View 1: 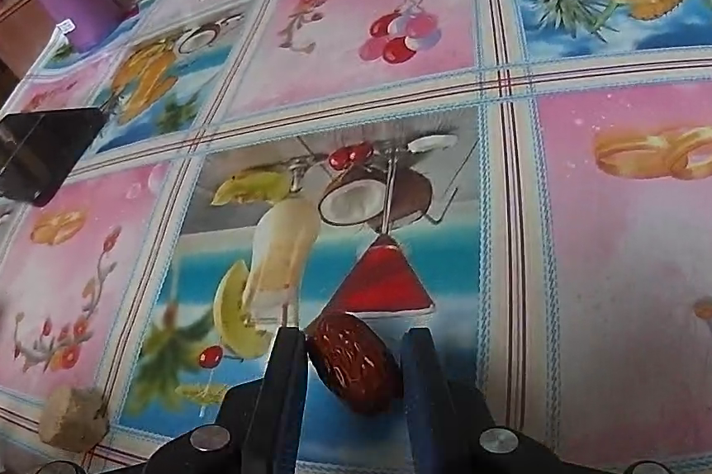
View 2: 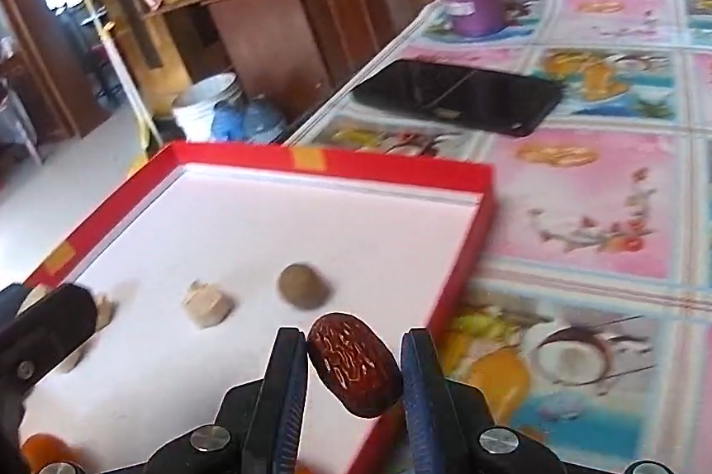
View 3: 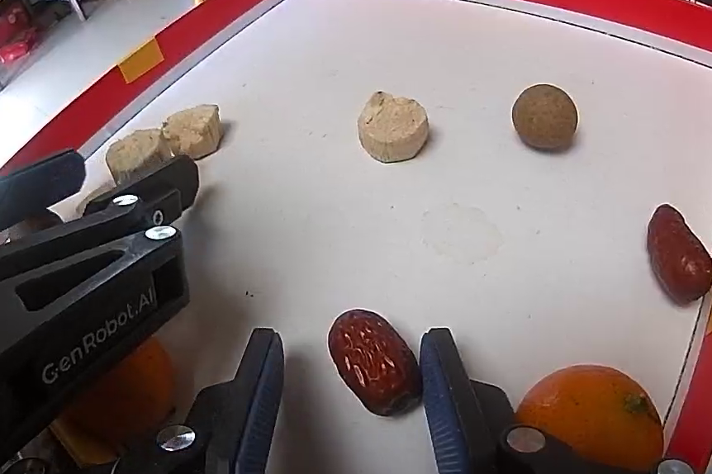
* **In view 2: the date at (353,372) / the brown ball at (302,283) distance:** 129 millimetres
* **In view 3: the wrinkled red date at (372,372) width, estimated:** 18 millimetres
